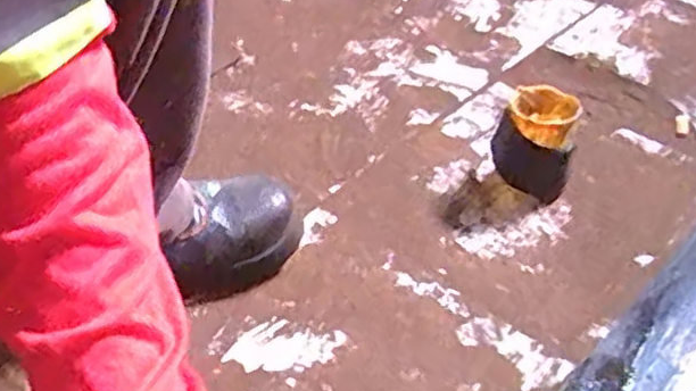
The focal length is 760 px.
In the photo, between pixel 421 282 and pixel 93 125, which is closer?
pixel 93 125

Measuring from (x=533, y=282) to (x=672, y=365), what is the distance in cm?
12.1

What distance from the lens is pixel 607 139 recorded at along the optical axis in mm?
792

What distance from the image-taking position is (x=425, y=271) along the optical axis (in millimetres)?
635

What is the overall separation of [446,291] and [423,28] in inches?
17.23

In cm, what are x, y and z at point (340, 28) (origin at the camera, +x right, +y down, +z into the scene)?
(-1.0, -20.7, 95.5)

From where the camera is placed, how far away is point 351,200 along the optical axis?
69.9cm

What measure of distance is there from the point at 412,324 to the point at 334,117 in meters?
0.281

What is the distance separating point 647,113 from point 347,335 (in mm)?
451

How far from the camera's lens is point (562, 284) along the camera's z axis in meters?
0.644

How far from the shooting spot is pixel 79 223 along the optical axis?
28.0cm

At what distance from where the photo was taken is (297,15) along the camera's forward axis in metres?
0.994

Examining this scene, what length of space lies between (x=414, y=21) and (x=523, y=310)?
467mm

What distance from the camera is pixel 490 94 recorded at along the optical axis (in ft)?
2.760

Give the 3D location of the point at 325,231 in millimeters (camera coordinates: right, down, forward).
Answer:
(-20, 32, 665)

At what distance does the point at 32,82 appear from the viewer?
274mm

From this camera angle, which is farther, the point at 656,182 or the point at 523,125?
the point at 656,182

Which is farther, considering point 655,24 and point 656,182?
point 655,24

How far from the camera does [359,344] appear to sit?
1.878 feet

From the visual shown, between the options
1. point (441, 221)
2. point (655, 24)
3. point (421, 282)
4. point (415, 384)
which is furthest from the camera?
point (655, 24)

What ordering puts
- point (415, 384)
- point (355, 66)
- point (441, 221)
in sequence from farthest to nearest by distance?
1. point (355, 66)
2. point (441, 221)
3. point (415, 384)

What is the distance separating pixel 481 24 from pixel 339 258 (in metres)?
0.456

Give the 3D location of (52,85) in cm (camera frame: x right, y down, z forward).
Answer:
(-11.3, -4.2, 28.2)
